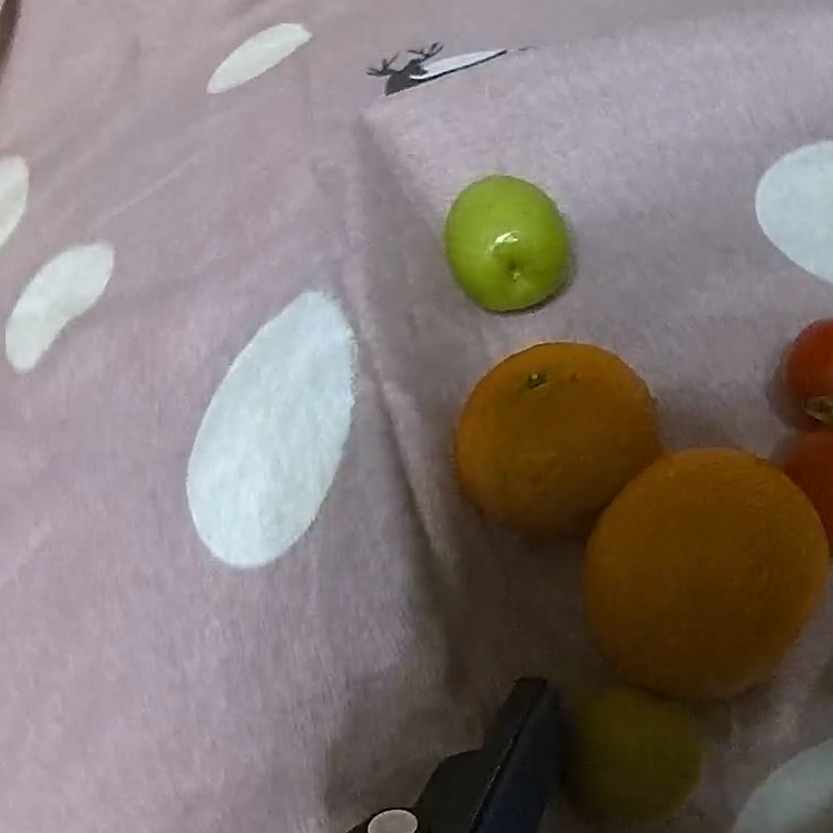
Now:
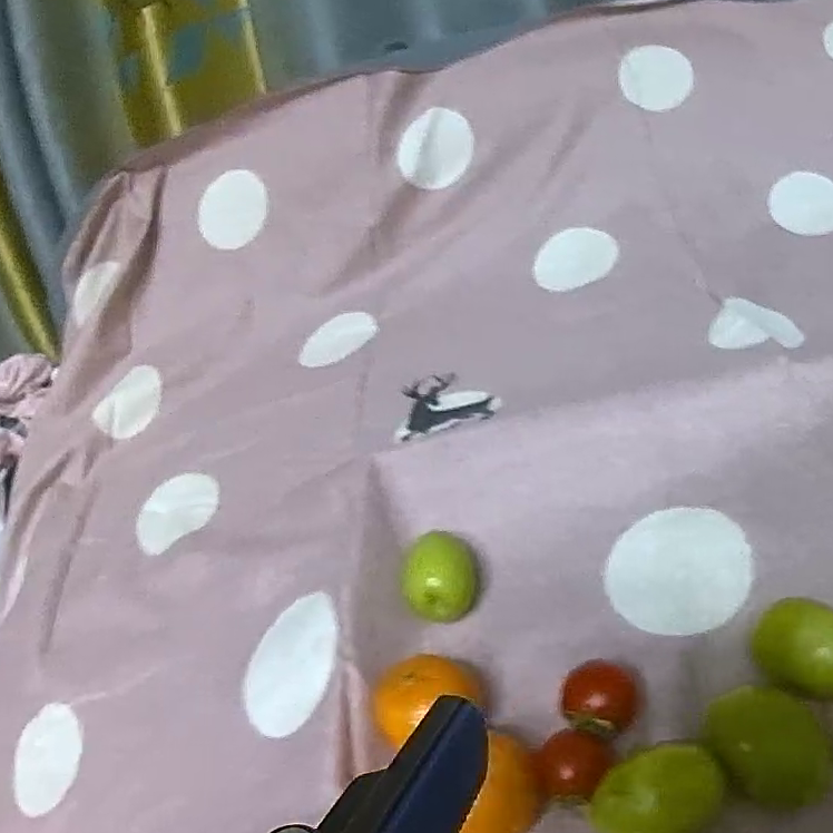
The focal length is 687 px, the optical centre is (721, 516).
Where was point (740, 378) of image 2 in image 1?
out of view
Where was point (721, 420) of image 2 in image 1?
out of view
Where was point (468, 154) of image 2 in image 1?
out of view
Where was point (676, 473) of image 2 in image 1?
[815, 104]
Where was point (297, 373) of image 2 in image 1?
[209, 101]
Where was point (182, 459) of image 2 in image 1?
[60, 240]
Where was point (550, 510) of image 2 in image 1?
[649, 149]
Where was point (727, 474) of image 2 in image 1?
out of view
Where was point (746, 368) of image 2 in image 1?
out of view
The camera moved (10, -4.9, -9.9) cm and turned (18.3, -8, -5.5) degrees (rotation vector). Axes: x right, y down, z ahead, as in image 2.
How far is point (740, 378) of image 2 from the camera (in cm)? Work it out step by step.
Match in image 1: out of view, so can't triangulate
Depth by eye ≈ 36.0 cm
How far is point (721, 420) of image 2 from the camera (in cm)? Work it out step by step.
Match in image 1: out of view, so can't triangulate
Depth by eye ≈ 35.3 cm
